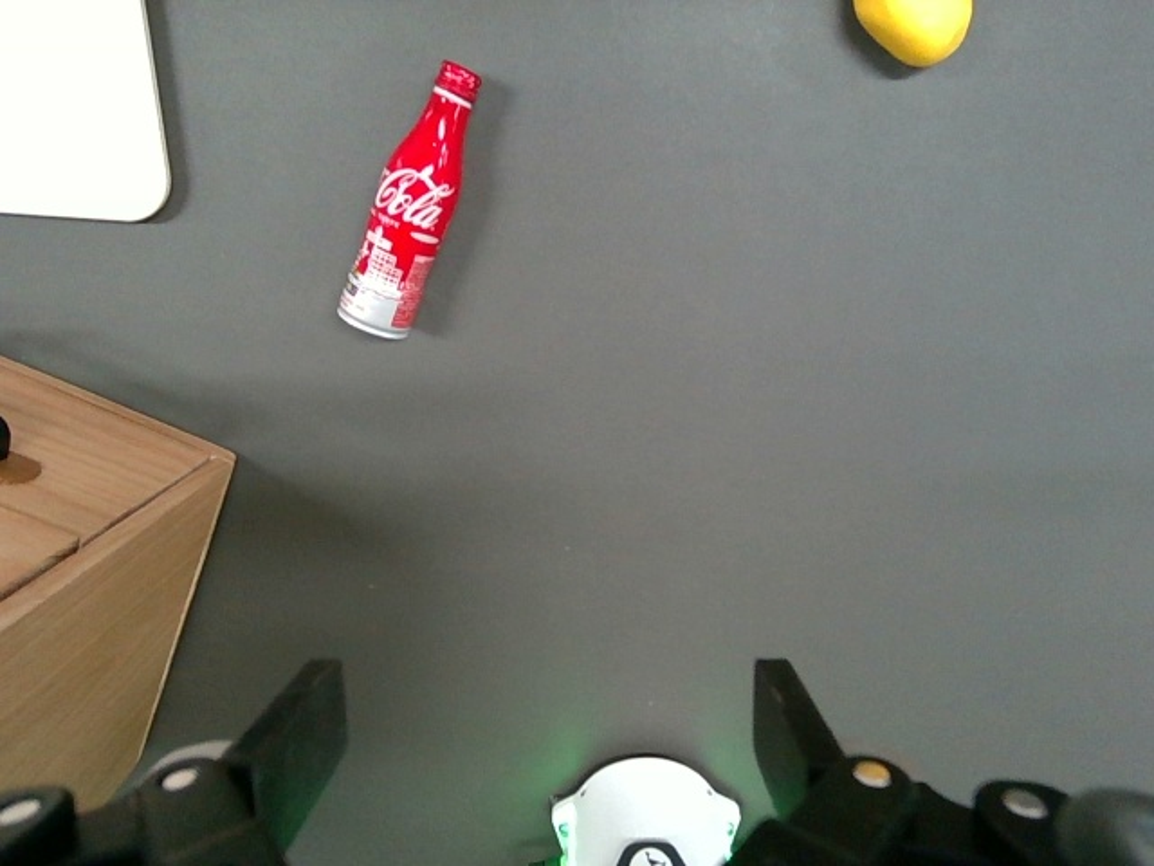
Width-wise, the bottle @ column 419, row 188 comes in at 5.0 centimetres.
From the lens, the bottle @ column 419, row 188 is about 45.0 centimetres away.
